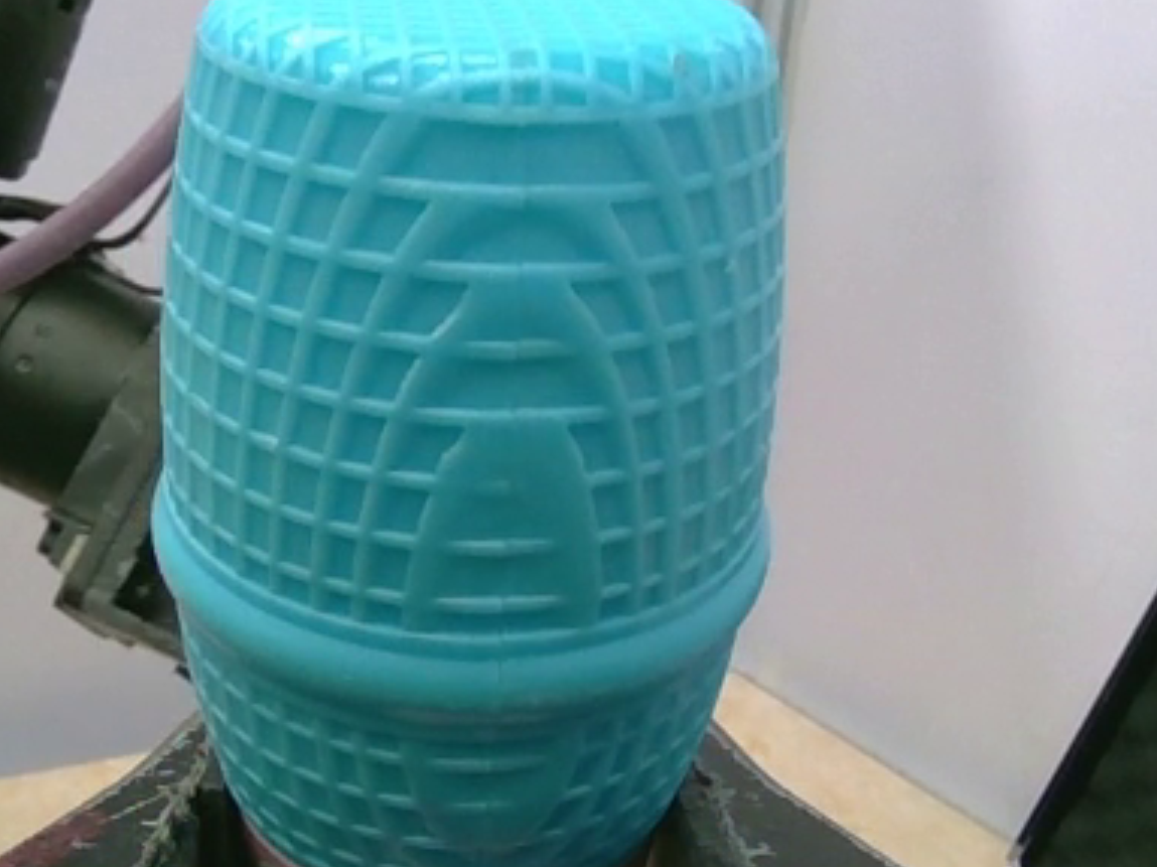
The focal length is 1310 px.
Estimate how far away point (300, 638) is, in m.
0.081
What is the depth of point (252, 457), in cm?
7.8
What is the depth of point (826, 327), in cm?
87.1
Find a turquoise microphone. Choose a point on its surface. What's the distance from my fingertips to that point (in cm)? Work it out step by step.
Where the fingertips would meet: pixel (464, 703), depth: about 14.9 cm
Turquoise microphone: pixel (472, 397), depth: about 7.2 cm
Forward = object depth - fingertip depth = 7.2 - 14.9 = -7.7 cm
Right of the fingertips: about 0.3 cm
Down from the fingertips: about -2.7 cm
Total distance = sqrt(forward^2 + right^2 + down^2) = sqrt((-7.7)^2 + 0.3^2 + (-2.7)^2) = 8.2 cm
